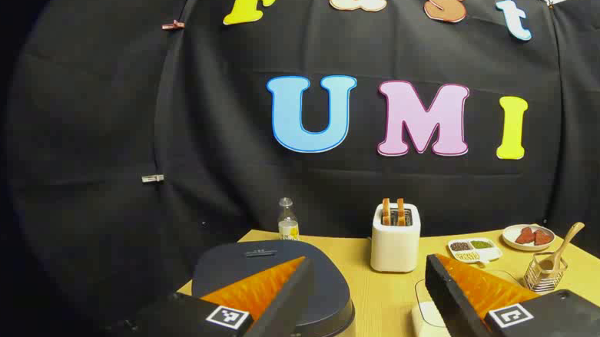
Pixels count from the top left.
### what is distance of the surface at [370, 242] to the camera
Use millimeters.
793 mm

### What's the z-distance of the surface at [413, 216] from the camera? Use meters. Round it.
0.61 m

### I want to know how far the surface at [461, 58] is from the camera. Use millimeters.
719 mm

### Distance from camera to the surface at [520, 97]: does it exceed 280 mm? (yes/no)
yes

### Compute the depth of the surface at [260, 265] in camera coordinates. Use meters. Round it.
0.37 m

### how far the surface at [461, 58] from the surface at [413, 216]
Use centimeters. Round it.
73 cm

